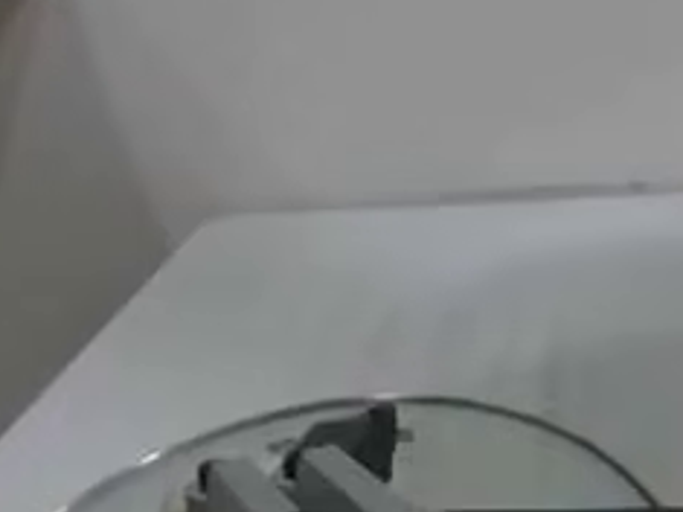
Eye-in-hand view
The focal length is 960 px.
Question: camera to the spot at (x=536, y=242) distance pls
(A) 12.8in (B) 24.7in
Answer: (B)

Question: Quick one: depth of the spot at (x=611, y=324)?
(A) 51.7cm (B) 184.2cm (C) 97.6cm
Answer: (A)

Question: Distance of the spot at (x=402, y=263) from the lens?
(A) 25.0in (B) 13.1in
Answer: (A)

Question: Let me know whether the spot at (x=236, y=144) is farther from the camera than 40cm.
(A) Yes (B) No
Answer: (A)

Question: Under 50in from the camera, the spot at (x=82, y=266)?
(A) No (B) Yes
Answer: (B)

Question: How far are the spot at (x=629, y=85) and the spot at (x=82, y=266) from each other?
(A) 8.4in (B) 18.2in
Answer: (B)

